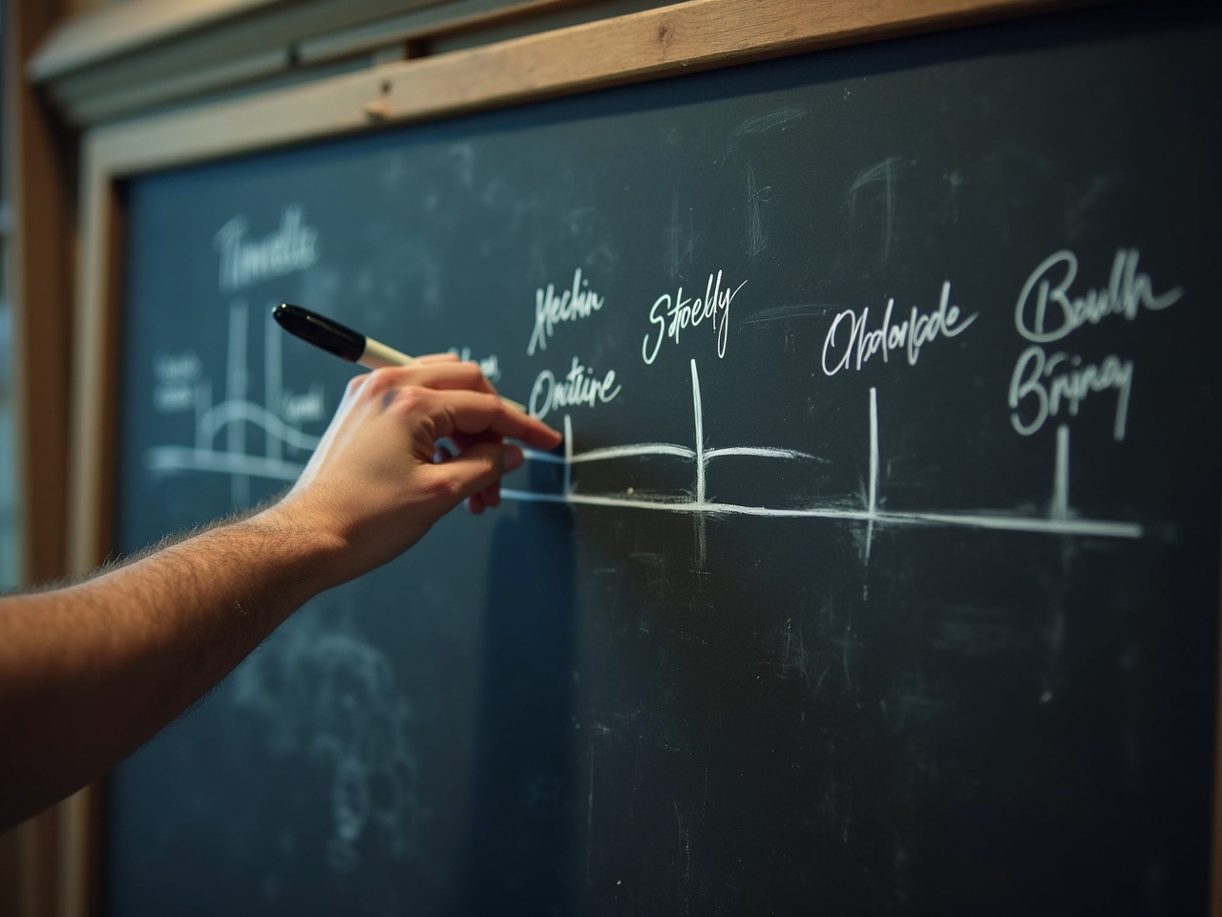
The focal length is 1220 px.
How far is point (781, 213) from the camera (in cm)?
51.8
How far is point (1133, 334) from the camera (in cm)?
45.2
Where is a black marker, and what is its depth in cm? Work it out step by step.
Position in the image: (345, 341)
Edges: (271, 312), (523, 413)
Apparent span = √((523 - 271)² + (413 - 312)²) = 271 px
True span ≈ 12.5 cm
Depth = focal length · true span / apparent span = 1220 · 12.5 / 271 = 56.3 cm
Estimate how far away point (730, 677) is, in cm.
53.1
